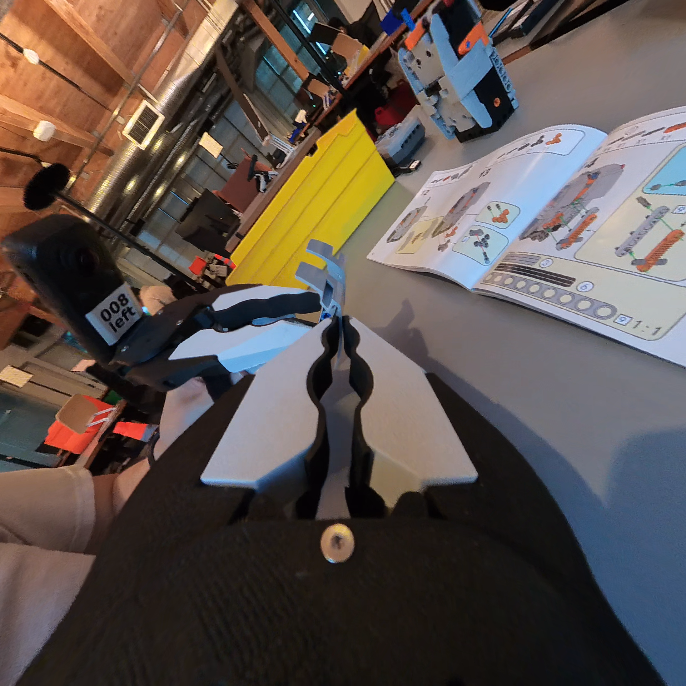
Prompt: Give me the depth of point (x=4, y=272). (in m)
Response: 4.966 m

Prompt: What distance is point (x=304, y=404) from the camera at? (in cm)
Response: 8.4 cm

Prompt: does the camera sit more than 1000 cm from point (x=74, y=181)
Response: nope

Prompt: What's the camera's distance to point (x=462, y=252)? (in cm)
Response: 20.1 cm

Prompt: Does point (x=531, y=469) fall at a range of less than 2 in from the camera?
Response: nope

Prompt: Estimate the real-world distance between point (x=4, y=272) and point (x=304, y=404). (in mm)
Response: 7704 mm

